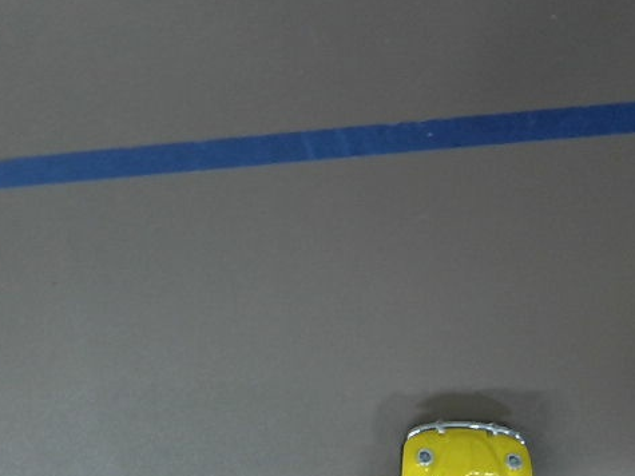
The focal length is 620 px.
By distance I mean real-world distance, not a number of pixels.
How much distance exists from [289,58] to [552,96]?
0.086 meters

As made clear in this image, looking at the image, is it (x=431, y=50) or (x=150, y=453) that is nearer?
(x=431, y=50)

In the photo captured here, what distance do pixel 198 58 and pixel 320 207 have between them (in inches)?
2.48

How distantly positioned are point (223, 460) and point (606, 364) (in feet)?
0.499

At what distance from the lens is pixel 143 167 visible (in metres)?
0.216

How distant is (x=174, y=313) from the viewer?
0.760ft

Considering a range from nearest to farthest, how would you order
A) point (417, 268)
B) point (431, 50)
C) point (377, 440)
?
point (431, 50), point (417, 268), point (377, 440)

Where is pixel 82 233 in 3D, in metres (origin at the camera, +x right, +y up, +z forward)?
(-0.084, 0.002, 0.225)

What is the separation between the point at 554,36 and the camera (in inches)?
7.58

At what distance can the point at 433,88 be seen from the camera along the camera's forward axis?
200 mm

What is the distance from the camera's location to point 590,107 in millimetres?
198

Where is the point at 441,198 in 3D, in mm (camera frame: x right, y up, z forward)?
(43, 14, 211)

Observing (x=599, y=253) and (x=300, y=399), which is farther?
(x=300, y=399)

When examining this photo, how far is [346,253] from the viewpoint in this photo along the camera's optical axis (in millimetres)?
219

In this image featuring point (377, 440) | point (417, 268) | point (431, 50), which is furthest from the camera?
point (377, 440)

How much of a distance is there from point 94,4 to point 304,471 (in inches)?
7.33

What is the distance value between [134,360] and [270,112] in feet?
0.355

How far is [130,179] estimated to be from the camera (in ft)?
0.713

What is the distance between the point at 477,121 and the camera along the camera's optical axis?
0.662 feet

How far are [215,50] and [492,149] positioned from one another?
0.096 m

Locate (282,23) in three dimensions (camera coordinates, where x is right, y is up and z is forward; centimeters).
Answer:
(-1.1, 6.8, 19.8)

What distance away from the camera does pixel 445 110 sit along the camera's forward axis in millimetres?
202
